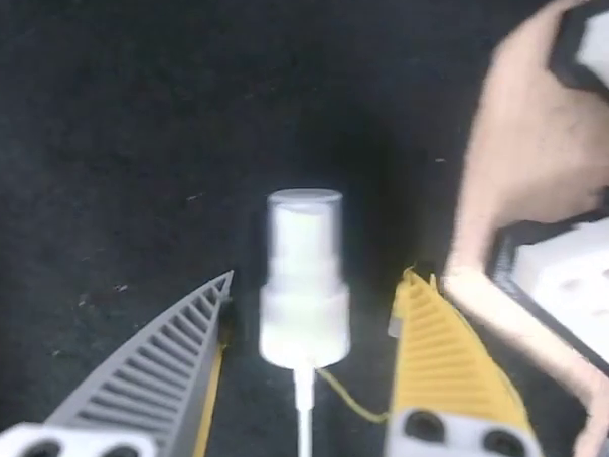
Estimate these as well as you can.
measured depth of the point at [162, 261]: 5.2 inches
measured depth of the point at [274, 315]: 4.4 inches
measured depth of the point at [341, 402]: 5.5 inches
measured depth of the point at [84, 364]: 5.6 inches
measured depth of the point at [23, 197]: 5.1 inches
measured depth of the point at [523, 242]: 4.5 inches
